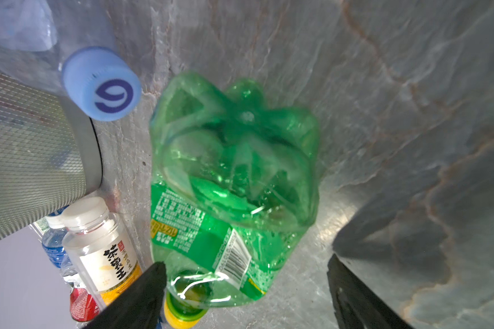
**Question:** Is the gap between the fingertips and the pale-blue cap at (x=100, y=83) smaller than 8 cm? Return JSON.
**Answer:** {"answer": false}

